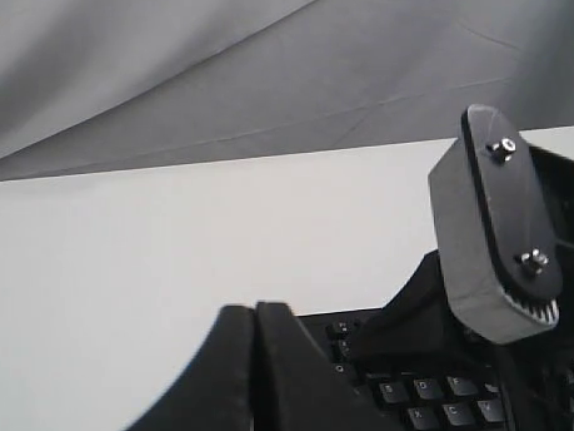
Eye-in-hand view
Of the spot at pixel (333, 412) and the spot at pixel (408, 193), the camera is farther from the spot at pixel (408, 193).
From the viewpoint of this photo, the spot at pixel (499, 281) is 0.177 m away.
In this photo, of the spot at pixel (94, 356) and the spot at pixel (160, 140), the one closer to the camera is the spot at pixel (94, 356).
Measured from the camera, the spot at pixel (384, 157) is 0.638 m away.
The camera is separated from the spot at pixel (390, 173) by 0.608 m.
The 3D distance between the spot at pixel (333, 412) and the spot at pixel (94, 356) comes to 0.354 m.
